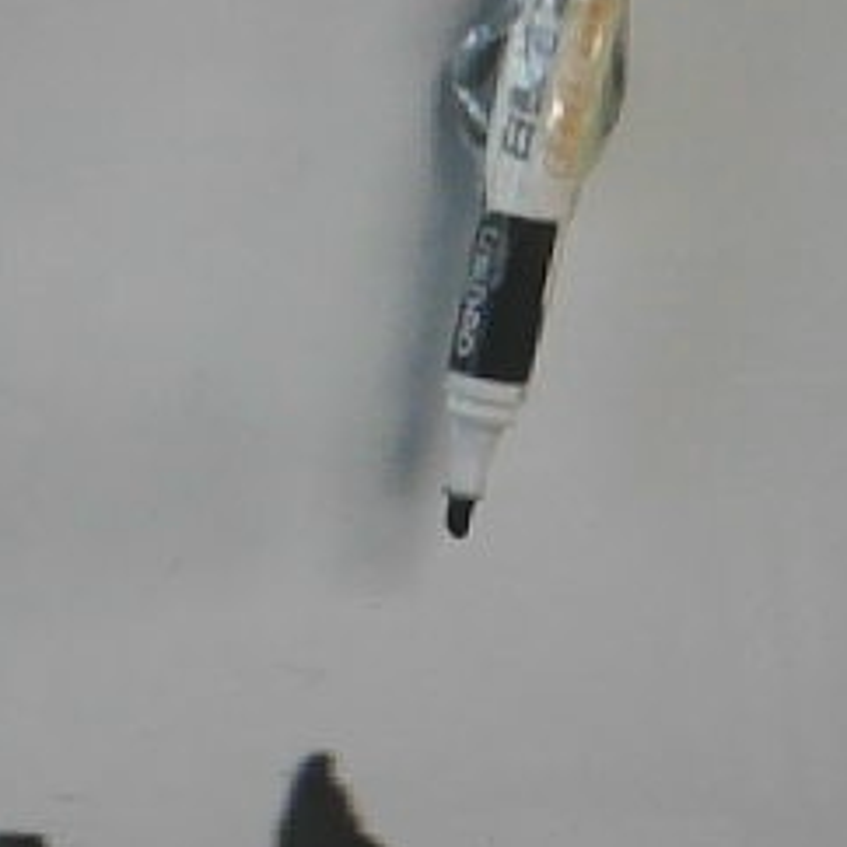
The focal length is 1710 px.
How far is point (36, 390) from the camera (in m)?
0.320
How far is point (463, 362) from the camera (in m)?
0.296
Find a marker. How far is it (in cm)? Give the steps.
Pixel: (530, 152)
Endpoints: (486, 148), (591, 174)
Size in pixels = sqrt((591 - 486)^2 + (174 - 148)^2) = 108 px
Actual size ≈ 1.8 cm
Distance from the camera = focal length * actual size / size in pixels = 1710 * 1.8 / 108 = 28.5 cm
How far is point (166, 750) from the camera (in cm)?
34.6
